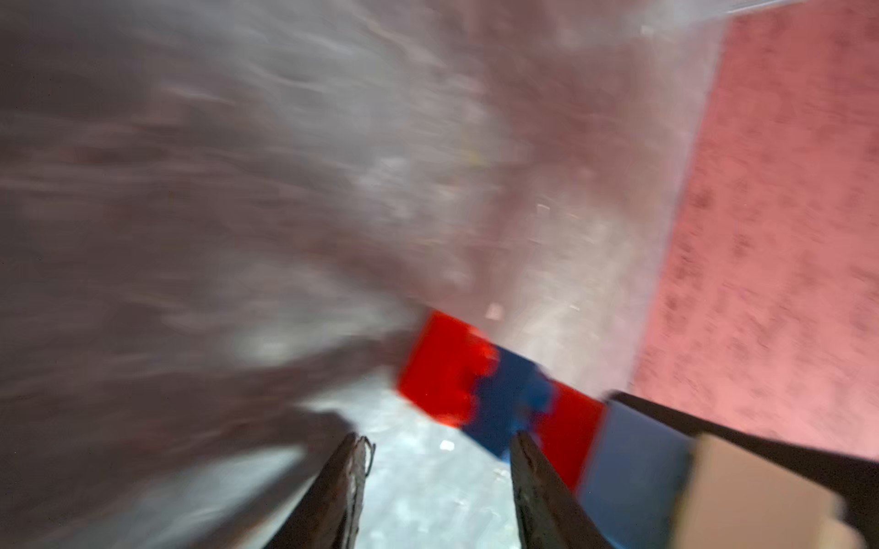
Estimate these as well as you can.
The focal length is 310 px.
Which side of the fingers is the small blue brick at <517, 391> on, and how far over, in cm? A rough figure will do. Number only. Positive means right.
+3
